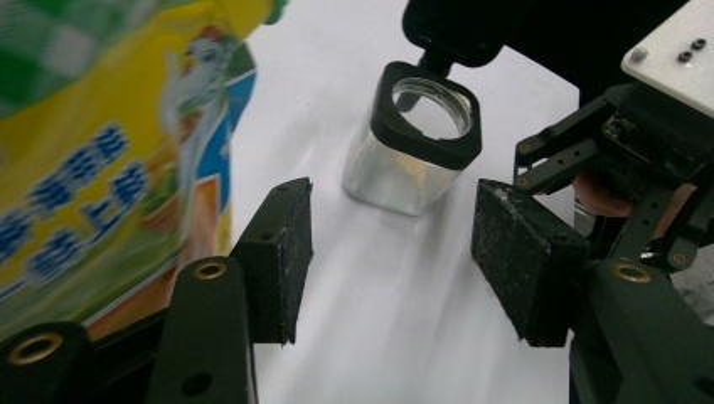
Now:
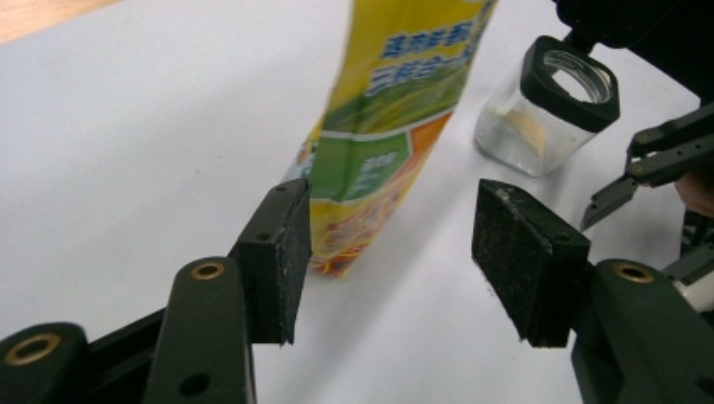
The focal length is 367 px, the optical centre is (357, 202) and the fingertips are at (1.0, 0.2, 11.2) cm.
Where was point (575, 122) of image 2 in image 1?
[435, 161]
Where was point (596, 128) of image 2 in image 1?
[460, 166]
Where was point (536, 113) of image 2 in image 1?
[395, 154]
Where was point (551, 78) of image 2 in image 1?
[401, 115]
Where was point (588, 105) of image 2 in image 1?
[445, 142]
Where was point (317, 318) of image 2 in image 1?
out of view
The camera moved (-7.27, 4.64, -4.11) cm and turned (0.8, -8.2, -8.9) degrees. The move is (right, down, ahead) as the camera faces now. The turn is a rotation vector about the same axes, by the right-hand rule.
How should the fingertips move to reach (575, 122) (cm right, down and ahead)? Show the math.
In image 1: (435, 161)
Lens distortion: small
With the camera's turn undone = (435, 161) rotated by (-0.8, 8.2, 8.9) degrees = (497, 182)
Parallax in x = 497 - 575 = -78 px
Pixels from centre = 497 - 357 = 140 px
Depth = (focal length * move right - pixels from centre * move ahead) / parallax = (367 * (-7.27) - 140 * (-4.11)) / (-78) = (-2668.09 - (-575.4)) / (-78) = -2092.69 / (-78) = 26.8 cm
Right of the camera = (x - centre x) * depth / focal length = (575 - 357) * 26.8 / 367 = 15.9 cm
Down from the camera = (y - centre y) * depth / focal length = (122 - 202) * 26.8 / 367 = -5.8 cm
From the fingertips = (right, down, depth) - fingertips = (15.9, -5.8, 26.8) - (1.0, 0.2, 11.2) = (14.9, -6.0, 15.6) cm
If I closed now, would that point be between the fingertips? no
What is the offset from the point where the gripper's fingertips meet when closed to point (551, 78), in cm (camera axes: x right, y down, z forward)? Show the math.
In image 1: (401, 115)
Lens distortion: small
With the camera's turn undone = (401, 115) rotated by (-0.8, 8.2, 8.9) degrees = (468, 130)
Parallax in x = 468 - 551 = -83 px
Pixels from centre = 468 - 357 = 111 px
Depth = (focal length * move right - pixels from centre * move ahead) / parallax = (367 * (-7.27) - 111 * (-4.11)) / (-83) = (-2668.09 - (-456.21)) / (-83) = -2211.88 / (-83) = 26.6 cm
Right of the camera: about 14.2 cm
Down from the camera: about -9.1 cm
From the fingertips = (right, down, depth) - fingertips = (14.2, -9.1, 26.6) - (1.0, 0.2, 11.2) = (13.2, -9.3, 15.4) cm
If I closed now, would that point be between the fingertips? no
